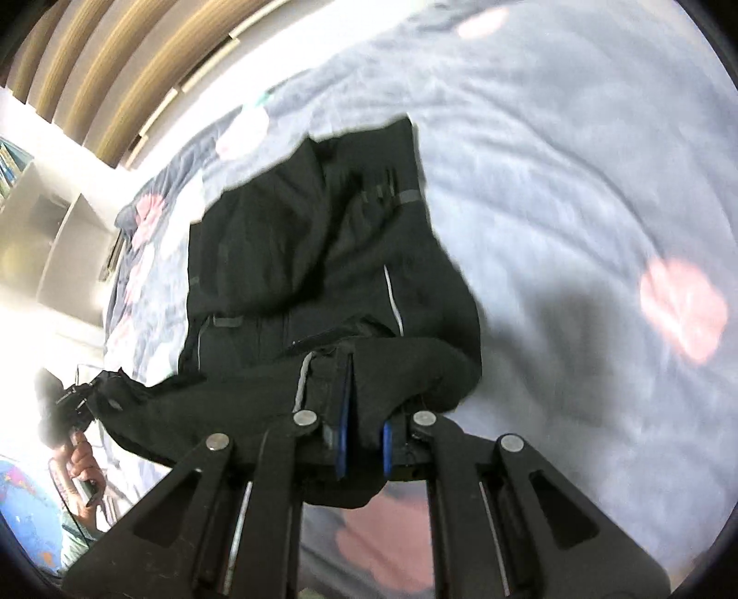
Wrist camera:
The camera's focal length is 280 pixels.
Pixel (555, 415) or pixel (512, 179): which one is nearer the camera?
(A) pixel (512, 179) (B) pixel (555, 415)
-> (B)
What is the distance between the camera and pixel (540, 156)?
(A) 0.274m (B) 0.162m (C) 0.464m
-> (A)
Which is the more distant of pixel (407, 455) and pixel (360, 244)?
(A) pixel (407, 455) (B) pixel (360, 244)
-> (B)
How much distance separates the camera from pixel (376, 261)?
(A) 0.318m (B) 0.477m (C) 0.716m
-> (A)
